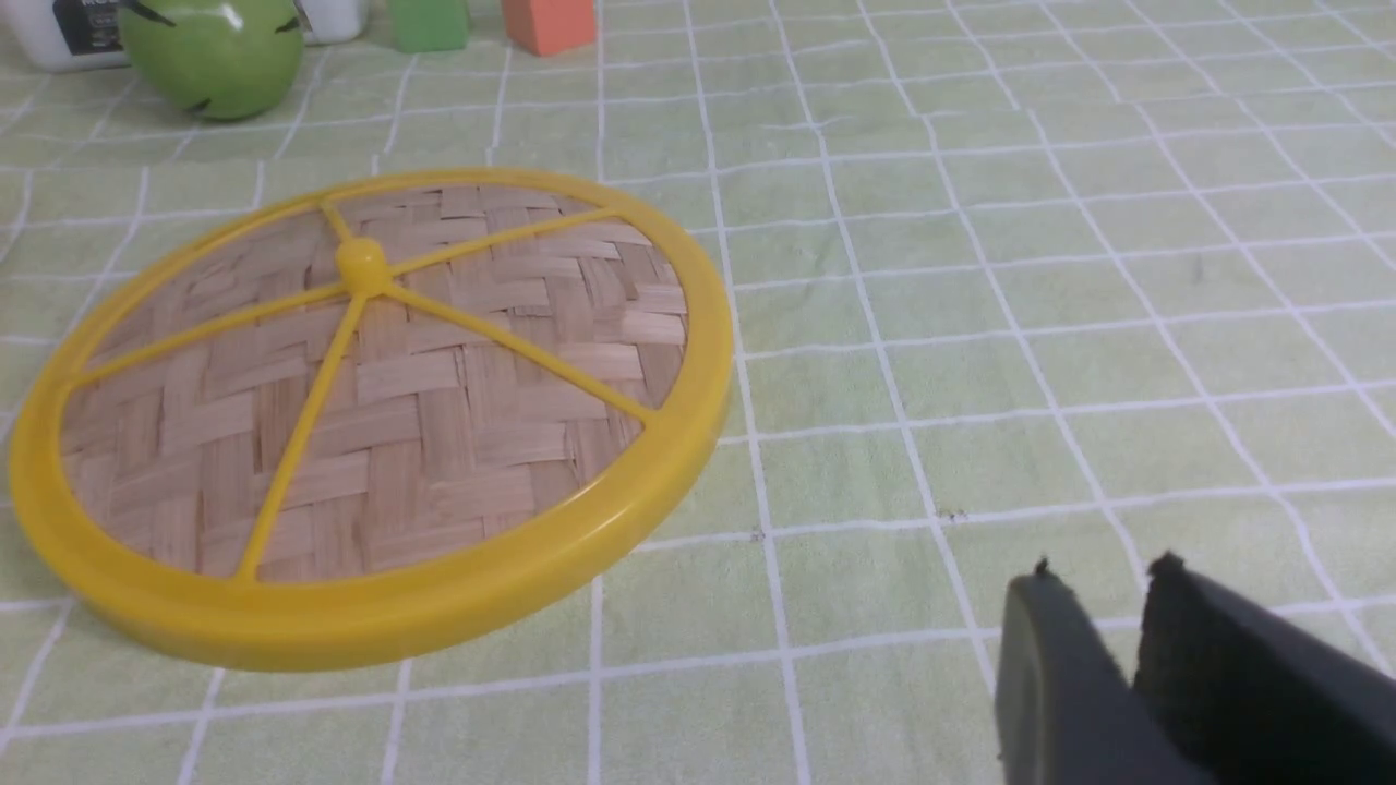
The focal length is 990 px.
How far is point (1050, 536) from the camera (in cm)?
27.6
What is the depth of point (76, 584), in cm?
25.5
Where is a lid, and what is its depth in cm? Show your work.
Pixel: (372, 403)
Edges: (19, 514), (731, 329)
Apparent size = sqrt((731 - 19)**2 + (514 - 329)**2) = 736 px
Real size ~ 21.1 cm
Distance from the camera = focal length * real size / apparent size = 990 * 21.1 / 736 = 28.4 cm
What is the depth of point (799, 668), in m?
0.249
